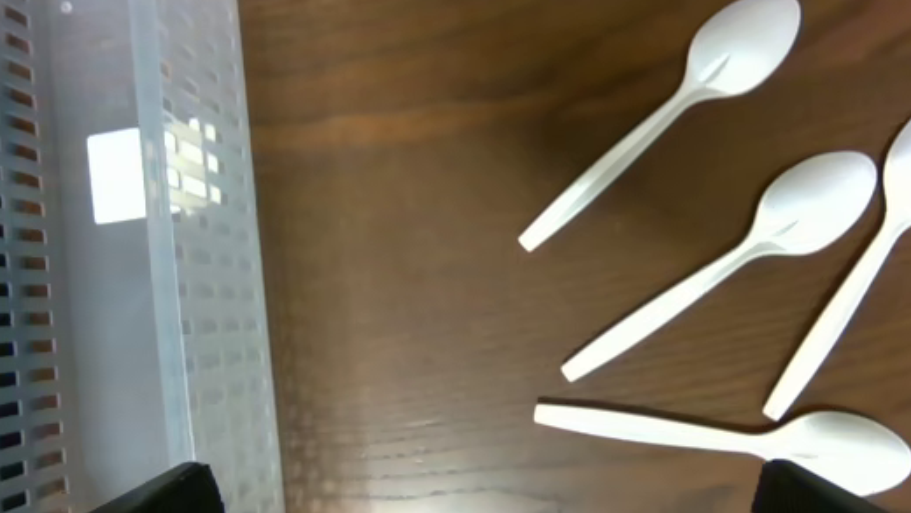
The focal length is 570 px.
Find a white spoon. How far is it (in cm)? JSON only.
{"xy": [838, 443], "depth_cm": 24.9}
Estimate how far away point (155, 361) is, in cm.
27.9
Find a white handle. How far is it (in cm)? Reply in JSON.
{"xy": [619, 156], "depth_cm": 26.2}
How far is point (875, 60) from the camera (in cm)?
25.4
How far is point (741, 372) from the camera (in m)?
0.26
